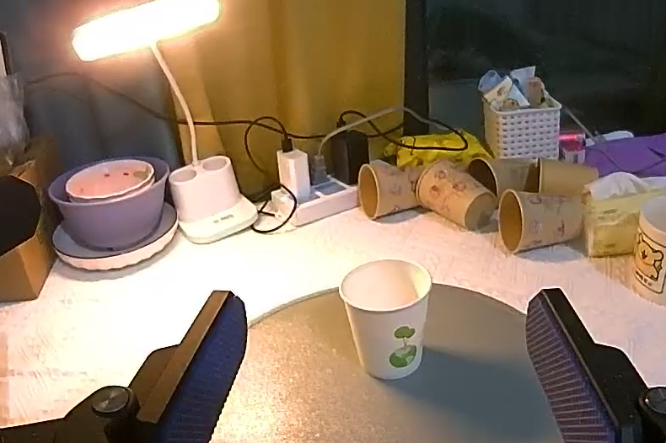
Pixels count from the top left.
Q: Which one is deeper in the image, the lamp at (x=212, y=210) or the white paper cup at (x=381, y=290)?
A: The lamp is more distant.
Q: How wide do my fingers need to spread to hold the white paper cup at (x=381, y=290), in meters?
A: 0.059 m or so.
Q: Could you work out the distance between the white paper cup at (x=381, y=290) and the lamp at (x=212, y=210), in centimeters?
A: My estimate is 34.0 cm.
